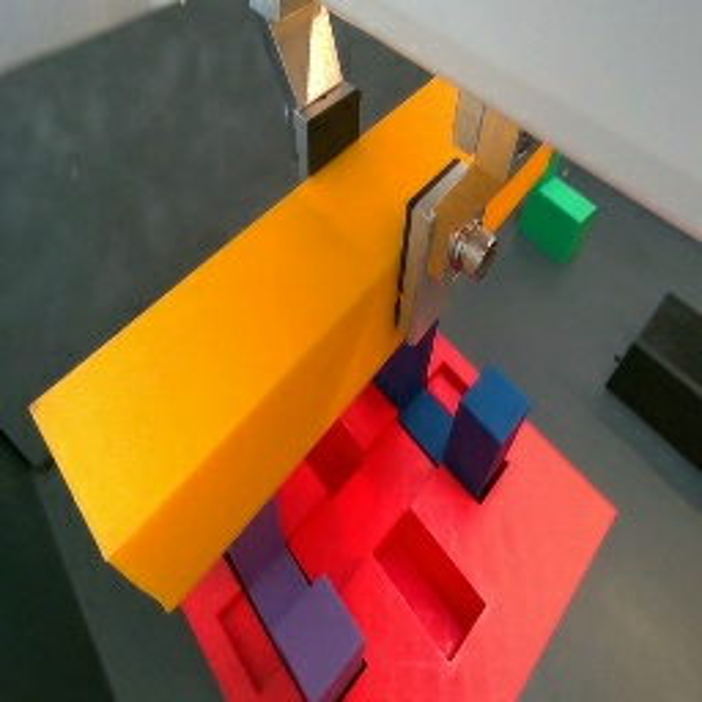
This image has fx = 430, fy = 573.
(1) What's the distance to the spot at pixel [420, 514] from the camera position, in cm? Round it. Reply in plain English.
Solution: 27 cm.
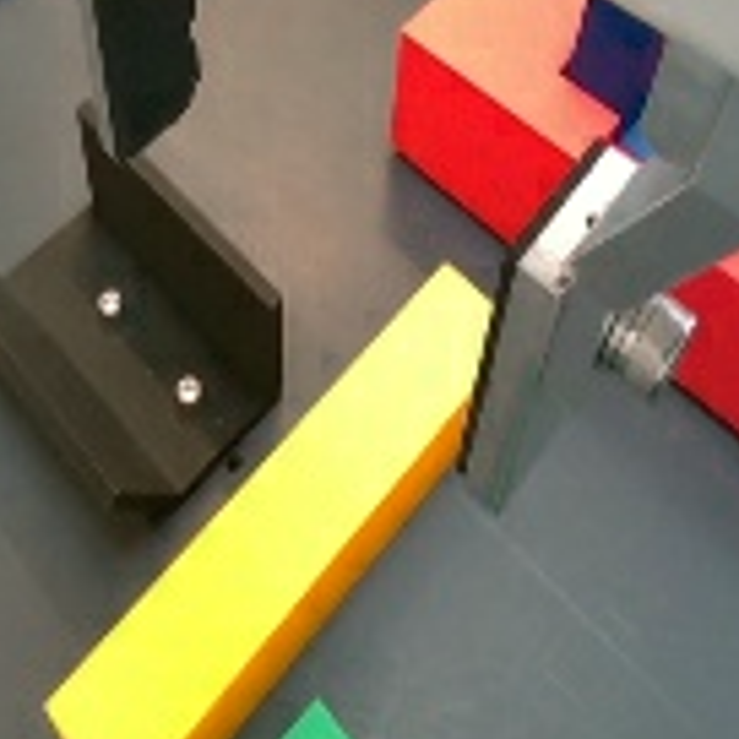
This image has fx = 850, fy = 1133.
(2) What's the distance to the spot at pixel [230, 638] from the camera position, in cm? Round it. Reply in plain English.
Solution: 27 cm.
